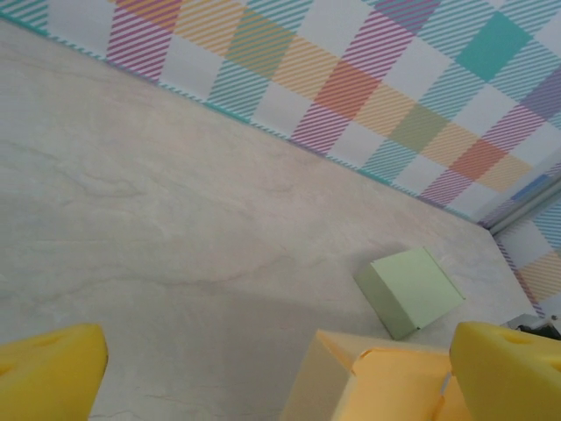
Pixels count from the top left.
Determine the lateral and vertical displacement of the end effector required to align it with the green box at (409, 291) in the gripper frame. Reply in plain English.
To center the green box at (409, 291) on the tool axis, the gripper moves 18.4 cm to the right and 23.2 cm down.
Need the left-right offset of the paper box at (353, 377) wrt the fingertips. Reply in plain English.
With respect to the gripper tips, the lateral displacement of the paper box at (353, 377) is 4.1 cm to the right.
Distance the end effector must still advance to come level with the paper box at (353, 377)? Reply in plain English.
Moving straight along its axis, the tool tip reaches the level of the paper box at (353, 377) after 5.6 cm.
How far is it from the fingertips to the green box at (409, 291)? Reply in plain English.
The green box at (409, 291) sits 42.5 cm from the gripper's fingertips.
